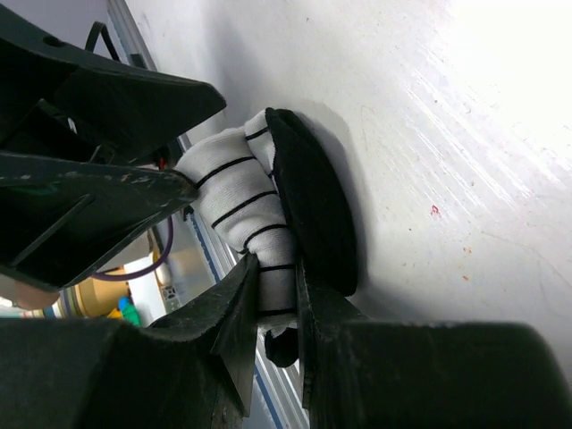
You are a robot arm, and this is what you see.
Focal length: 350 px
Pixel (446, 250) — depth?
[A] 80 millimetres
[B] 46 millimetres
A
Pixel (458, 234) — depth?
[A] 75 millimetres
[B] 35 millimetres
A
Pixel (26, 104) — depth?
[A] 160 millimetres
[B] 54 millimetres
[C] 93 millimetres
A
